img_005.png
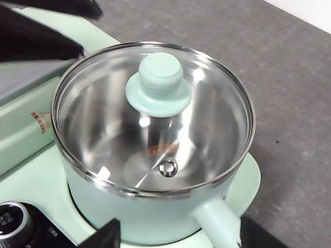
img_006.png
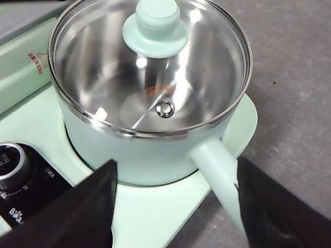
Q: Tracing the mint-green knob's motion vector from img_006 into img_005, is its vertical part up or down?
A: down
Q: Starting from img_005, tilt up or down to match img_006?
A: down
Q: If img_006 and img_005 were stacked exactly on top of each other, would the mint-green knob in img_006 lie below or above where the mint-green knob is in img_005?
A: above
